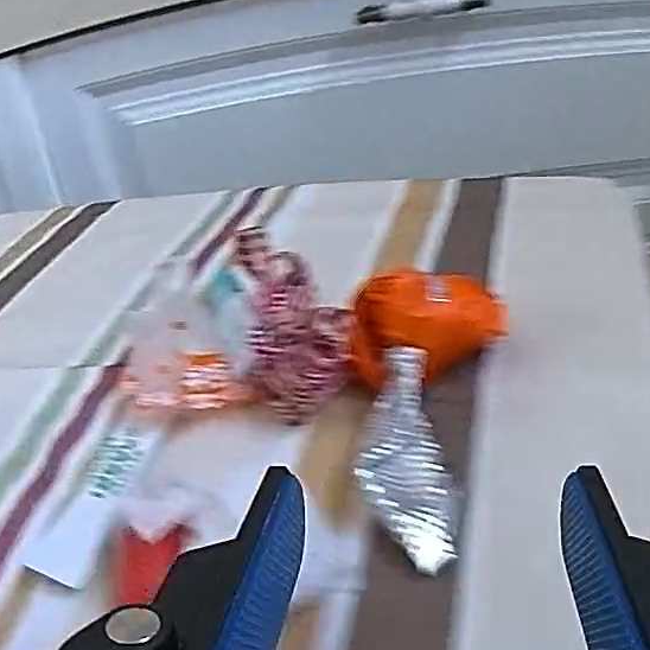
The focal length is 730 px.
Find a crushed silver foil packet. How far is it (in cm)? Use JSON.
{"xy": [410, 478], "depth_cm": 22.0}
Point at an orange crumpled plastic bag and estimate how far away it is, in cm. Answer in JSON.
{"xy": [428, 324], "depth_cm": 26.3}
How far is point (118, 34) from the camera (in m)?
0.604
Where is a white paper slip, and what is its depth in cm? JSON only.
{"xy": [67, 549], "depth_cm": 20.7}
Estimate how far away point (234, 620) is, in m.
0.083
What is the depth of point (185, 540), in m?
0.196
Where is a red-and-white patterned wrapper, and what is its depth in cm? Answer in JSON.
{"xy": [292, 348], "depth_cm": 26.6}
